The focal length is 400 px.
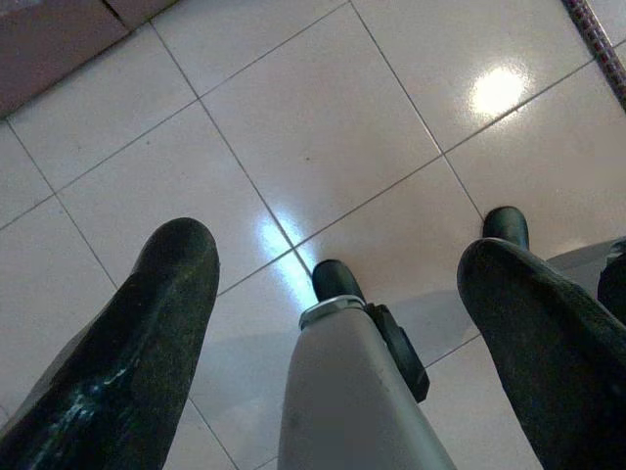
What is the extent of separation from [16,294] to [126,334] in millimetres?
777

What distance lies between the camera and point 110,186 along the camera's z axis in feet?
2.13

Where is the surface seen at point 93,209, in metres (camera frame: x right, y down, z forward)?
(-0.372, -0.043, 0.653)

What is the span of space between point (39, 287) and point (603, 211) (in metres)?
0.94

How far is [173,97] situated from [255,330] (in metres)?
0.41

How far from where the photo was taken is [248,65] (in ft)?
2.07

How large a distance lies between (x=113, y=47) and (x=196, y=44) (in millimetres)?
132

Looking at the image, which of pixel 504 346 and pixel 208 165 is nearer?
pixel 504 346

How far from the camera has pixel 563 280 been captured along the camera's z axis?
0.08 m

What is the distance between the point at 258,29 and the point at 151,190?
1.029 feet

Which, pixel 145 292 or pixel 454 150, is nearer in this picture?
pixel 145 292

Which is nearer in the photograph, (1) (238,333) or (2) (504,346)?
(2) (504,346)

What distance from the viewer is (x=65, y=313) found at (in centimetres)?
66.5

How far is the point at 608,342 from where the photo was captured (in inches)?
2.44

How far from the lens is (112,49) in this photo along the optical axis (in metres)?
0.63

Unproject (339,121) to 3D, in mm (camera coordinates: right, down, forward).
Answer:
(38, -181, 634)

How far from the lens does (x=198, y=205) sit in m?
0.65

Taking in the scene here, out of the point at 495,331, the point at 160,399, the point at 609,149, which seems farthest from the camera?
the point at 609,149

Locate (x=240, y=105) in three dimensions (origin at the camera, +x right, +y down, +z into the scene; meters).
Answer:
(-0.124, -0.210, 0.638)

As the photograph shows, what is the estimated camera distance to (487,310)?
0.300ft

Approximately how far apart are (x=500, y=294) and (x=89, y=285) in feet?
2.36

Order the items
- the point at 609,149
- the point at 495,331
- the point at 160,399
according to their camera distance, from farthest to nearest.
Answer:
the point at 609,149, the point at 495,331, the point at 160,399

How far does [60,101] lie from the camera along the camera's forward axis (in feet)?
2.10
